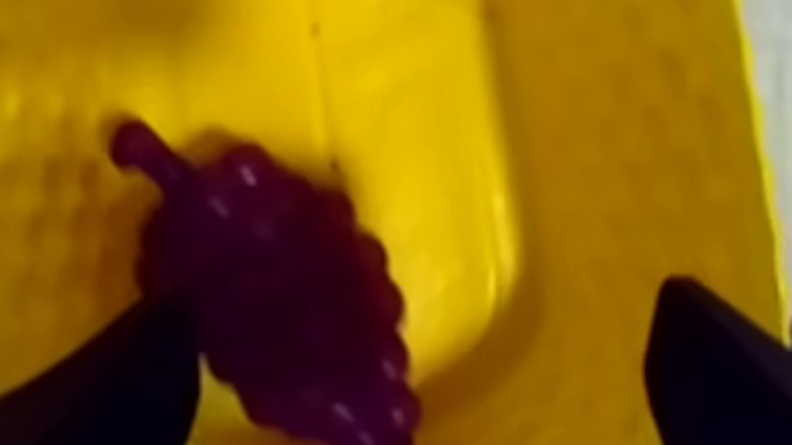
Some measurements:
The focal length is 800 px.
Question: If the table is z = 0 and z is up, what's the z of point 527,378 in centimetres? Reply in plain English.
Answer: Relative to the table, the height of point 527,378 is 1.5 cm.

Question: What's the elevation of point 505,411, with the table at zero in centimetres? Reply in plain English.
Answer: Point 505,411 is 1.7 cm above the table.

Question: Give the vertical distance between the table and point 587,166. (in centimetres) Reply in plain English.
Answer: Relative to the table, the height of point 587,166 is 3.8 cm.

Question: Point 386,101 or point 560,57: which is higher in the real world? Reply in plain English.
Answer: The one that's higher is point 560,57.

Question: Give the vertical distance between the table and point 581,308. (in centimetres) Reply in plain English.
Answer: Measured up from the table, point 581,308 is at 2.8 cm.

